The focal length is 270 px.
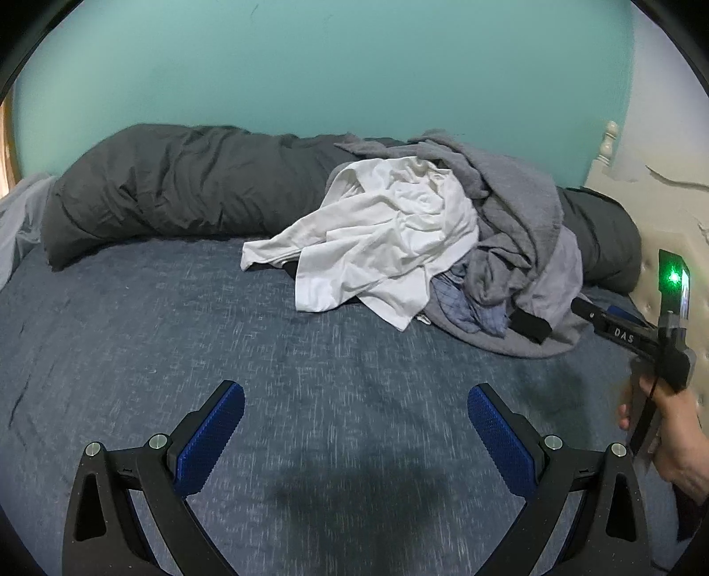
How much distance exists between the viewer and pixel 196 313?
355 mm

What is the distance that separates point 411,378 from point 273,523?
24.8 cm

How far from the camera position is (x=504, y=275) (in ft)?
1.266

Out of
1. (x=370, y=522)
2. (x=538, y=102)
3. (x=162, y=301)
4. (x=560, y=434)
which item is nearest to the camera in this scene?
(x=370, y=522)

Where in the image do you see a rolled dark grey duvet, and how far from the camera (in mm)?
[177,191], 412 mm

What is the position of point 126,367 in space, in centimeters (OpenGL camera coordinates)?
(-31.2, -9.1, -26.3)

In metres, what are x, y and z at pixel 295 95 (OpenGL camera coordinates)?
(-0.169, 0.573, -0.592)

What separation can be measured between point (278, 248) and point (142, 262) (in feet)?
0.944

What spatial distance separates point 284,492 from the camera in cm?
21.5

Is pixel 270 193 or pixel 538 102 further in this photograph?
pixel 538 102

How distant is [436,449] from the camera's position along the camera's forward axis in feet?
0.906

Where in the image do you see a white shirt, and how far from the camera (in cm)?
[386,239], 39.8 cm

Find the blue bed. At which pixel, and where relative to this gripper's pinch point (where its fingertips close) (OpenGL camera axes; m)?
[177,337], offset (-0.248, -0.016, -0.189)

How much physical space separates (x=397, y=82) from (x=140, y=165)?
0.686 meters

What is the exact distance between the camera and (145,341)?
0.300 m

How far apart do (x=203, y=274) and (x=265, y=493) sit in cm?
35.6

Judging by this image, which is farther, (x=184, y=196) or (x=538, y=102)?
(x=538, y=102)

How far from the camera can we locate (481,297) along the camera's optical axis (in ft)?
1.251

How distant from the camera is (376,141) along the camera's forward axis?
0.600 metres

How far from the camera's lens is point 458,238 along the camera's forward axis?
43.0 centimetres
